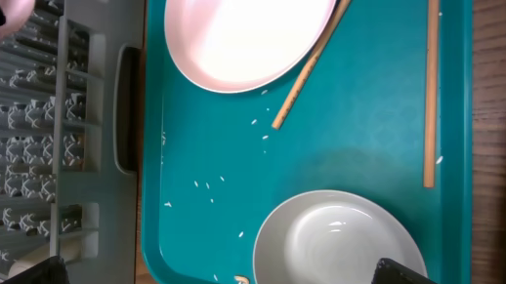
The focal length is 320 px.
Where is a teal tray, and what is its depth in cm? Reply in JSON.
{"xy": [346, 144], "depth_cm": 26.7}
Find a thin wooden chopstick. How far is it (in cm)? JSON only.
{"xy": [314, 57], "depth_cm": 28.0}
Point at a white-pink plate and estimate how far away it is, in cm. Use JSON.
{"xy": [244, 28], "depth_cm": 31.9}
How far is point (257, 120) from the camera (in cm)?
31.0
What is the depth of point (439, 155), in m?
0.233
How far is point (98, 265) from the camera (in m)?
0.349
